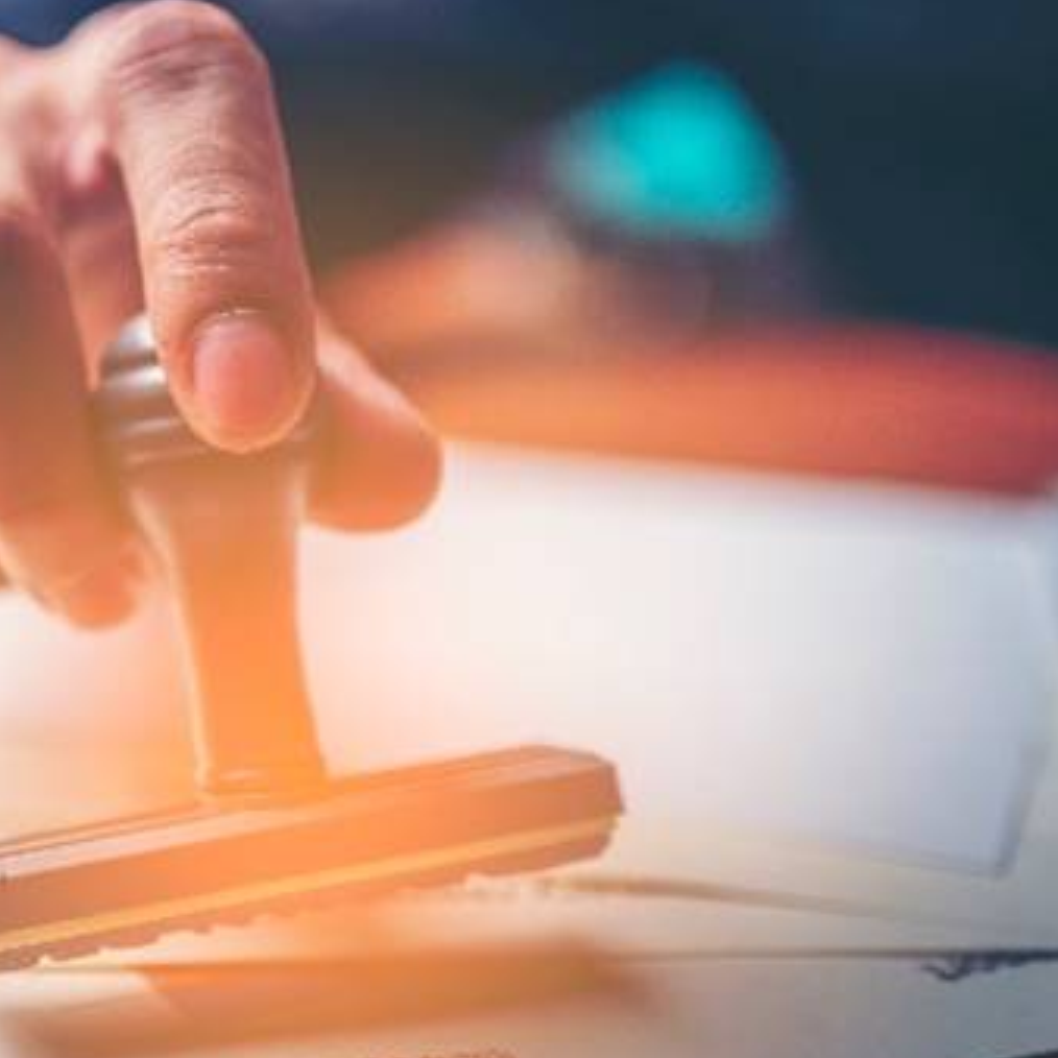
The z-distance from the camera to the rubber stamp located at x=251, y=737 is 15.8 in.
